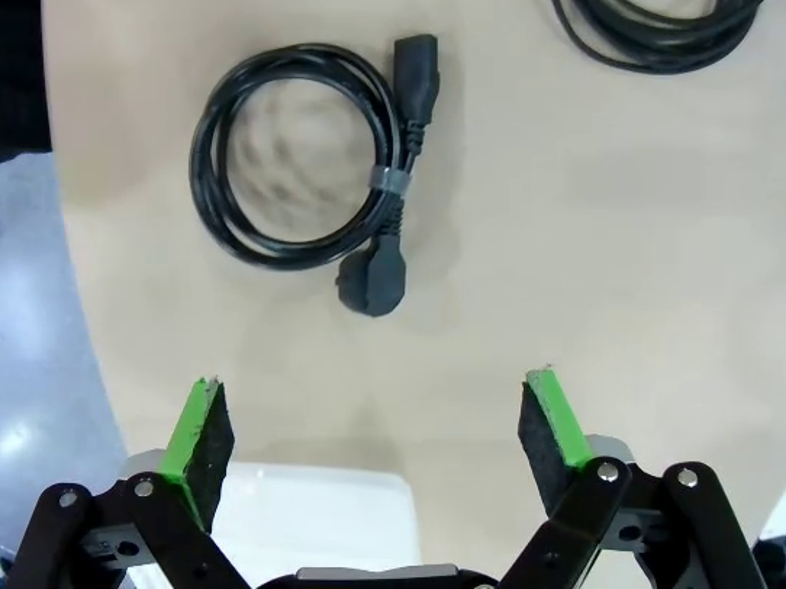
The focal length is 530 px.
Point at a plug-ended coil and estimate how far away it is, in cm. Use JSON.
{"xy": [390, 176], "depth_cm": 25.0}
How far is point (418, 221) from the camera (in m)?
0.303
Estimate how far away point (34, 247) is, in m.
1.447
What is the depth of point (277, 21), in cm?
27.4
